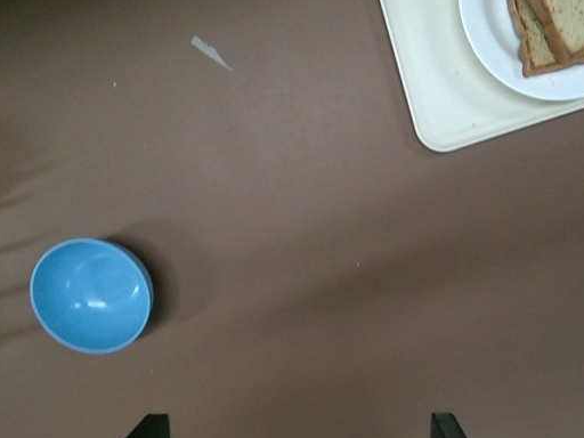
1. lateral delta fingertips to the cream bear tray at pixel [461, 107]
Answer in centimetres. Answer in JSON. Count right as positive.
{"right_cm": 16.0}
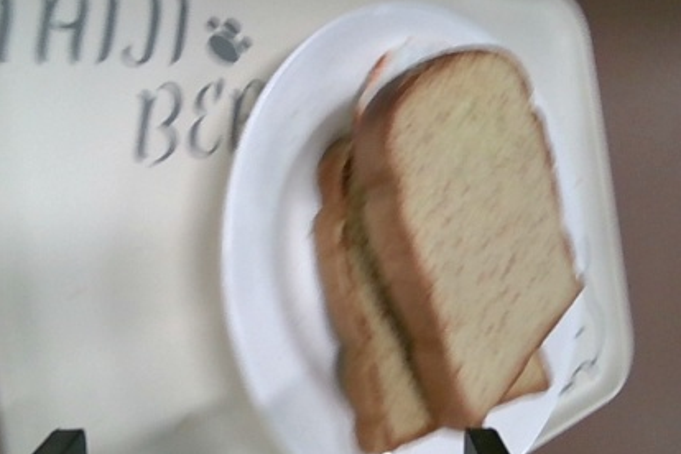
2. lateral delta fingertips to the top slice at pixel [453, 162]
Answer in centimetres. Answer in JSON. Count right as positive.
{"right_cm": 6.6}
